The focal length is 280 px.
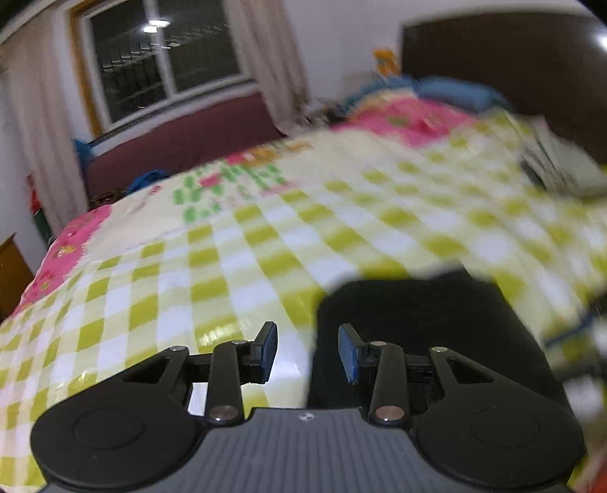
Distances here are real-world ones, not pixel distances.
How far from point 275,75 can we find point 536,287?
2.16m

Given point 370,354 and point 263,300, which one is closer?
point 370,354

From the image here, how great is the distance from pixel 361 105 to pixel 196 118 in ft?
4.11

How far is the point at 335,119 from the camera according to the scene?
173.7 cm

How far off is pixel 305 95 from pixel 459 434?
2399 mm

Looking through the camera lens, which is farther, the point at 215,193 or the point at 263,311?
the point at 215,193

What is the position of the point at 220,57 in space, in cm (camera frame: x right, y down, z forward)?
(-70.1, -169.8, 183.0)

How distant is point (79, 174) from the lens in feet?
5.08

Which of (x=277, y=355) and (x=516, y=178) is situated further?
(x=516, y=178)

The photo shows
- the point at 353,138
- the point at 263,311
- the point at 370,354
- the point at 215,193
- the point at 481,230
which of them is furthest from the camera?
the point at 353,138

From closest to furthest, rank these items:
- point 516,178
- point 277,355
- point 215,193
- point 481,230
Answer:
point 277,355
point 481,230
point 516,178
point 215,193

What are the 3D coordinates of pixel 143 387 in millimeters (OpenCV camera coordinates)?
(-44, 34, 62)

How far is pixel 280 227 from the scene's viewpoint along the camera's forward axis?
515 millimetres

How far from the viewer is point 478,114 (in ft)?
2.33

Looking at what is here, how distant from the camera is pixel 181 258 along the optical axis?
485 mm

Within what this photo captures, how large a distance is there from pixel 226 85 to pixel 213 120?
1.130ft

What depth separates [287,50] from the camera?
5.816ft

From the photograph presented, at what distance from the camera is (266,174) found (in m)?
0.80

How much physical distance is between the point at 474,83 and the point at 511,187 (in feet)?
2.53

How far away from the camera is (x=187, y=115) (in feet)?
5.81

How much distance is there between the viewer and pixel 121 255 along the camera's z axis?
1.785 feet

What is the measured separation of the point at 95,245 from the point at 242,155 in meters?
0.70

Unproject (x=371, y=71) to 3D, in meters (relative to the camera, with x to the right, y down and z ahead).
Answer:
(0.521, -1.494, 1.814)
